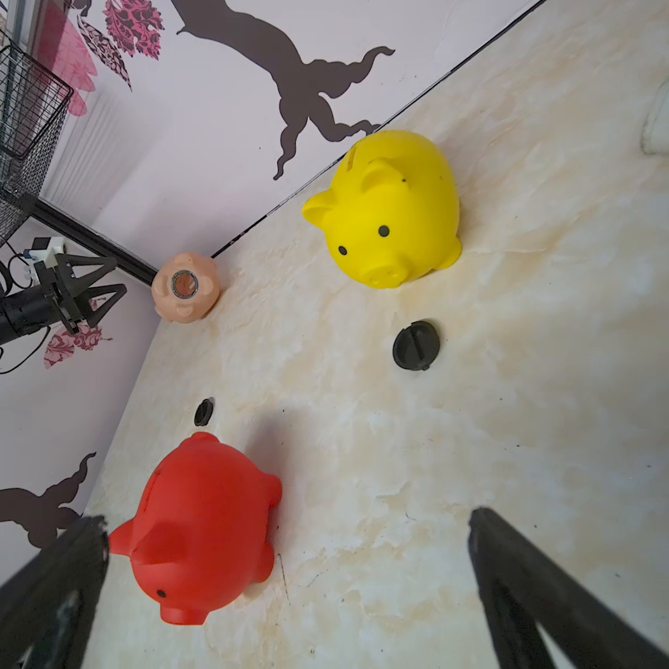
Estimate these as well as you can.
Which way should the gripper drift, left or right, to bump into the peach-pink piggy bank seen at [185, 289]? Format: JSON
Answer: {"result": "left"}
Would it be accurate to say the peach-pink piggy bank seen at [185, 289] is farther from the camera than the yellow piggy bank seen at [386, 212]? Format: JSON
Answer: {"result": "yes"}
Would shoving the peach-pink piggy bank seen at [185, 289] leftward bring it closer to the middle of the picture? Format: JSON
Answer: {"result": "no"}
